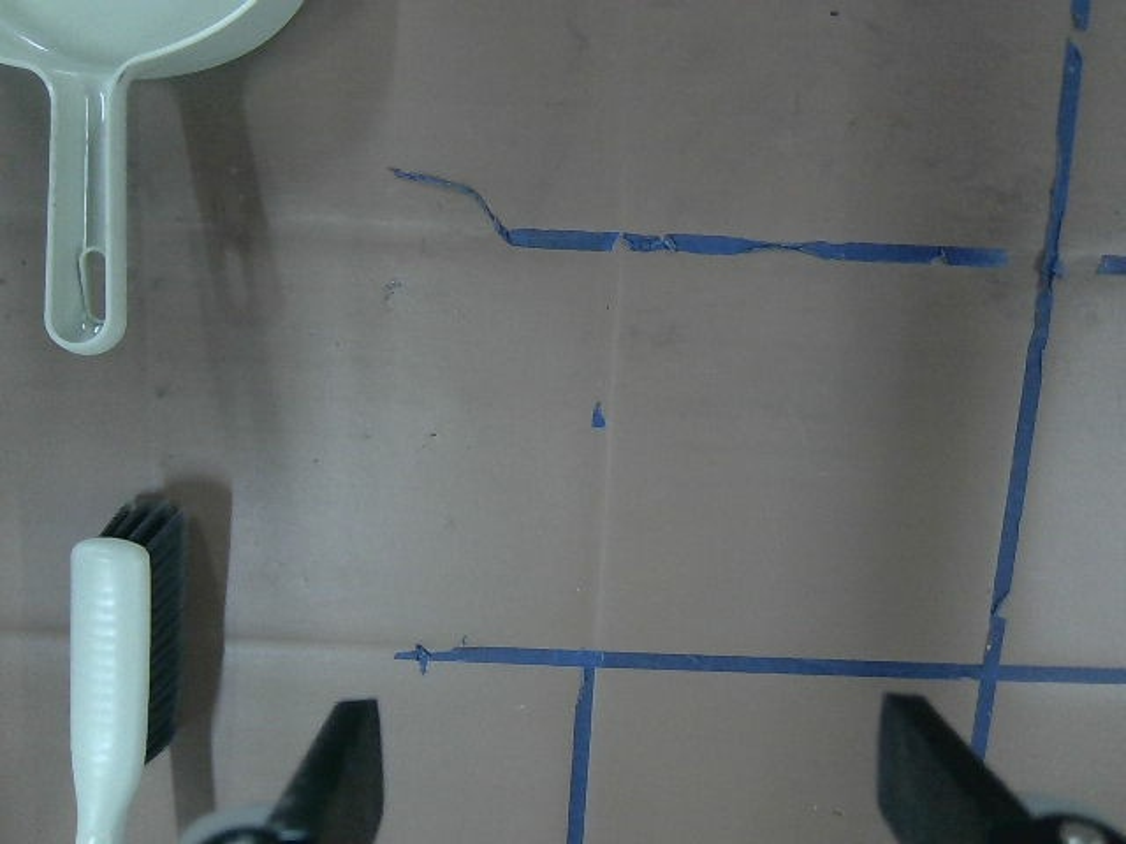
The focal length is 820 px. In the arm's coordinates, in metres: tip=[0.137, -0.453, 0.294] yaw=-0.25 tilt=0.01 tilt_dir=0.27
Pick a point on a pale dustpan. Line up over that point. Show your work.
Pale dustpan: at (88, 48)
Where the gripper would land: (583, 469)
Error right in the image: about -0.249 m
Error up in the image: about 0.226 m
Image right, in the arm's axes = (cos(yaw), sin(yaw)) = (cos(-0.25), sin(-0.25)) = (0.969, -0.247)
Image up, in the arm's axes = (-sin(yaw), cos(yaw)) = (0.247, 0.969)
Move = error right * image right + error up * image up = -0.249 * (0.969, -0.247) + 0.226 * (0.247, 0.969) = (-0.185, 0.280) m
Target = tip + move = (0.137, -0.453) + (-0.185, 0.280) = (-0.048, -0.173) m
Distance to move = sqrt((-0.185)^2 + 0.280^2) = 0.336 m
Lined up before the move (within 0.02 m)? 0.336 >= 0.02, so no
